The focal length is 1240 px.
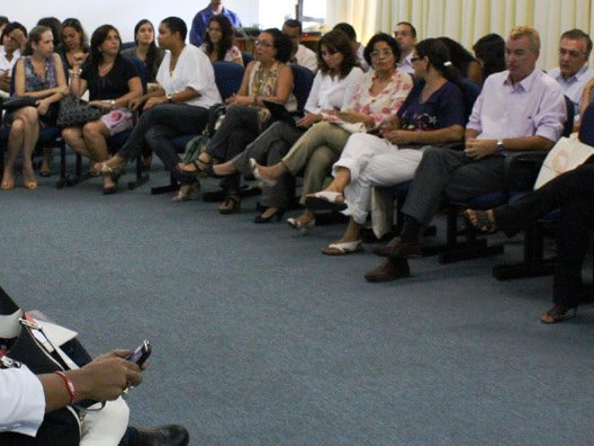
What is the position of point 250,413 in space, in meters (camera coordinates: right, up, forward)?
(-0.15, -0.61, 4.01)

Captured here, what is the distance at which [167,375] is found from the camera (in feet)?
14.5

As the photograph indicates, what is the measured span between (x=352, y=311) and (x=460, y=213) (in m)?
1.60

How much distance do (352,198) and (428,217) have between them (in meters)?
0.61

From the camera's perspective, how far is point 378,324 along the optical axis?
5219 mm

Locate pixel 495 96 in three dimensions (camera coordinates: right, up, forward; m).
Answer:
(1.01, 0.65, 6.57)

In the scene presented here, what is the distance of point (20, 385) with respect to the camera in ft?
6.48

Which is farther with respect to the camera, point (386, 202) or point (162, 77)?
point (162, 77)

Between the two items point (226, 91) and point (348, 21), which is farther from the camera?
point (348, 21)

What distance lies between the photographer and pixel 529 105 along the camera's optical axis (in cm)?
645

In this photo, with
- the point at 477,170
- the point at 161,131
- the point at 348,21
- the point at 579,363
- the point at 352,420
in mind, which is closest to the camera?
the point at 352,420

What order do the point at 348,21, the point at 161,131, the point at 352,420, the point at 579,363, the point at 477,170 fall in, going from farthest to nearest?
1. the point at 348,21
2. the point at 161,131
3. the point at 477,170
4. the point at 579,363
5. the point at 352,420

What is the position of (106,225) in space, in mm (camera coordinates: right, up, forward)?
(-1171, -17, 7581)

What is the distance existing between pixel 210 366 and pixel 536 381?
1.14 metres

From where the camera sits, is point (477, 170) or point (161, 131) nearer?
point (477, 170)

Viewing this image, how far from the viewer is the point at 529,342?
4949 mm

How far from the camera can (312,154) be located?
7.37 metres

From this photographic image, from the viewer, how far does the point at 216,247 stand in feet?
22.6

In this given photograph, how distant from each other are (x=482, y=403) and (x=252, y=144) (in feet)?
12.8

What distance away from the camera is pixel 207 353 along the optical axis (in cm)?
472

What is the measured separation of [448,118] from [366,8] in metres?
5.94

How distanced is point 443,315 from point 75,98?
4674mm

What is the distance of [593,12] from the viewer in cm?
897
